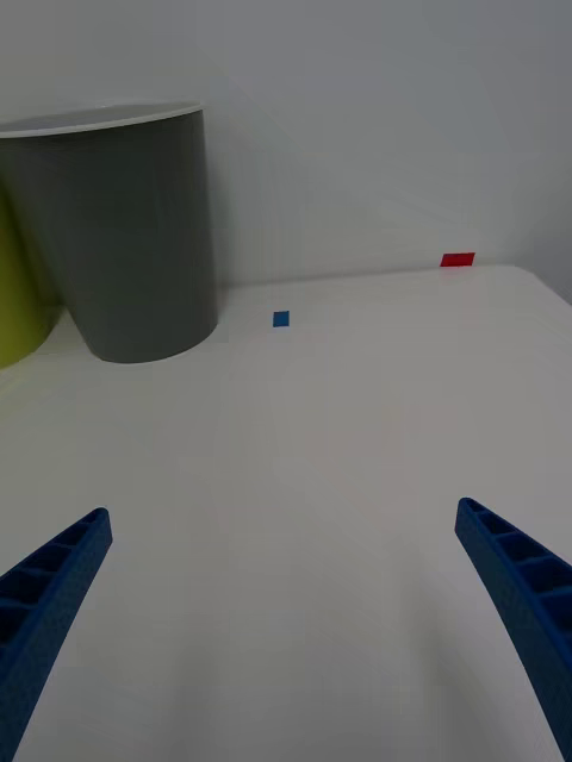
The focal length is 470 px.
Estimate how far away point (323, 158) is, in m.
0.557
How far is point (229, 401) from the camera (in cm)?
43.3
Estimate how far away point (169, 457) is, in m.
0.378
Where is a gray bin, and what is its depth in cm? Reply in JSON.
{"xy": [124, 223], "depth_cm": 40.8}
